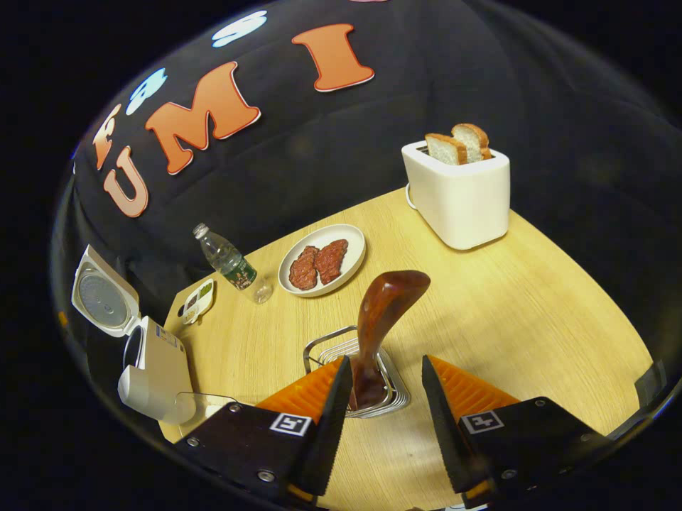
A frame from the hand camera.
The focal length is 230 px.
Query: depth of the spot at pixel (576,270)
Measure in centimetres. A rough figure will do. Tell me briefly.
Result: Maybe 19 cm.
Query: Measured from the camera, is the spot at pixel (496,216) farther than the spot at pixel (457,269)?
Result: No.
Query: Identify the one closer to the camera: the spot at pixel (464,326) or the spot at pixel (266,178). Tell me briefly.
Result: Should be the spot at pixel (464,326).
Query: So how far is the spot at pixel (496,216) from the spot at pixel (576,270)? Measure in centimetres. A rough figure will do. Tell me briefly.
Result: Roughly 16 cm.
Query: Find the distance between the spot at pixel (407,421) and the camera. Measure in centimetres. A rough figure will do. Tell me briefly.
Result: Maybe 18 cm.
